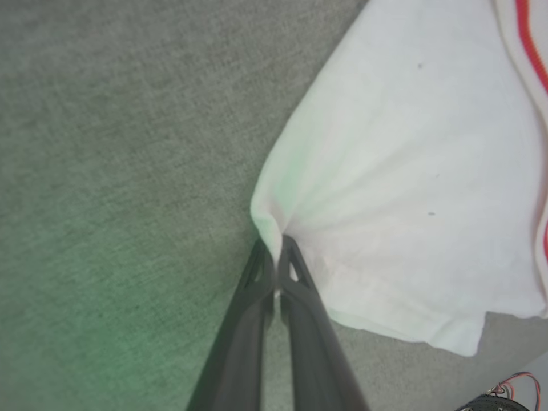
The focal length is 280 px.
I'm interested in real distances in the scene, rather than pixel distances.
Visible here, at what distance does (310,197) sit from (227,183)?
0.089ft

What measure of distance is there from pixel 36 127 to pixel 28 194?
0.061 feet

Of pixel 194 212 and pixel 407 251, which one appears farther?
pixel 407 251

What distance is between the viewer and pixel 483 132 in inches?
4.07

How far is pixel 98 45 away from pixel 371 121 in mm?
80

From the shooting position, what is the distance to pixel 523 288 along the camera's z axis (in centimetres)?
13.8

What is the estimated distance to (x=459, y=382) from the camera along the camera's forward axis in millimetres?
164

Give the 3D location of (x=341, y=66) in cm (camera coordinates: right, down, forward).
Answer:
(2.0, -4.2, 8.3)

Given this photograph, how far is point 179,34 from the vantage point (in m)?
0.071

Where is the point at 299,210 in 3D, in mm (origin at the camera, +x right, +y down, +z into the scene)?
(8, 2, 92)

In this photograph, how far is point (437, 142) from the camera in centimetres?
10.1

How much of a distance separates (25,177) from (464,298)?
0.173 metres

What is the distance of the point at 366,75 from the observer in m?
0.086

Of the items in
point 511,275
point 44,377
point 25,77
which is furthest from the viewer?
point 511,275

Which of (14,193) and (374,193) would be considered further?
(374,193)

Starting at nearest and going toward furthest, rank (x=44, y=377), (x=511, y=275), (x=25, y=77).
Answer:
(x=25, y=77)
(x=44, y=377)
(x=511, y=275)

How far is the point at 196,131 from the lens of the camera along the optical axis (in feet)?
0.261

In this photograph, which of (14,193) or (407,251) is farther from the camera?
(407,251)

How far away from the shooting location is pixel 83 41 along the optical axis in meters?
0.067

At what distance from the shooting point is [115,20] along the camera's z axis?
68mm

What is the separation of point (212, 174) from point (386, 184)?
0.199ft

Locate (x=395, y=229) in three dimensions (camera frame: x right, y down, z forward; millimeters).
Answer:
(46, 9, 107)

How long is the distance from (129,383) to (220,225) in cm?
7.0
